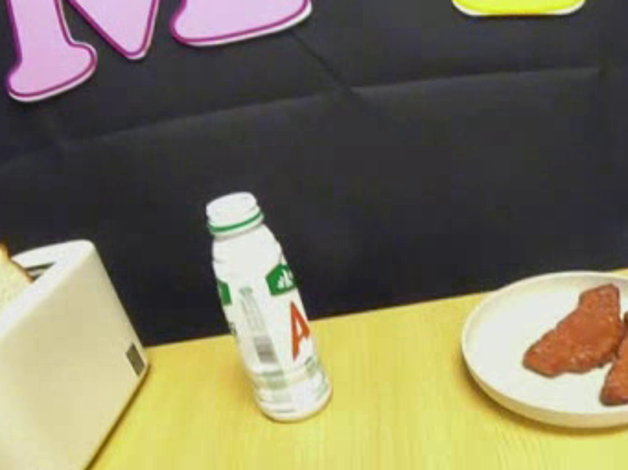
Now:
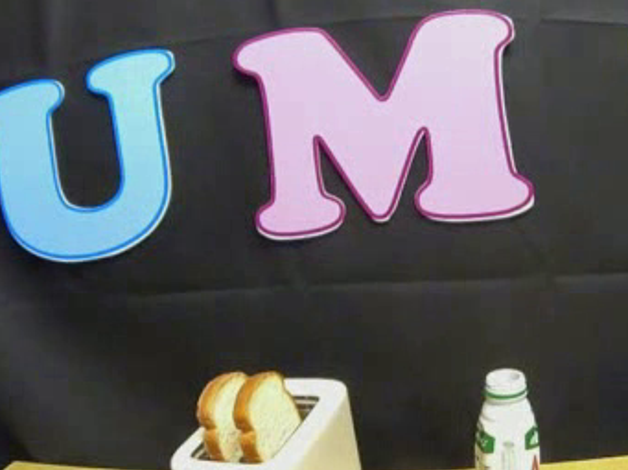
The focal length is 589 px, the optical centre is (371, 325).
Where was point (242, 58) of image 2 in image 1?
out of view
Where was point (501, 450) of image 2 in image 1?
[240, 299]
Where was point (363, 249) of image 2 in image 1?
[125, 95]
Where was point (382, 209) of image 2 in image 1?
[135, 45]
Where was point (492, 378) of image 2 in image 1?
[215, 207]
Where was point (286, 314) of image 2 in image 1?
[57, 180]
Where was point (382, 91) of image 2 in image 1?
out of view
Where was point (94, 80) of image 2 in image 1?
out of view
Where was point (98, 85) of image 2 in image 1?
out of view
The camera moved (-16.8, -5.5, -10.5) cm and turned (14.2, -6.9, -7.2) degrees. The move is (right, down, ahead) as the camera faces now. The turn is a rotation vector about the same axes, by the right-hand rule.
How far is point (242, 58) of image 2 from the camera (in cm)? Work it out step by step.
Match in image 1: out of view, so can't triangulate
Depth by eye ≈ 68.1 cm
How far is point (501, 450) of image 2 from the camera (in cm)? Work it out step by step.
Match in image 1: (240, 299)
Lens distortion: too large to triangulate
Depth by eye ≈ 52.8 cm
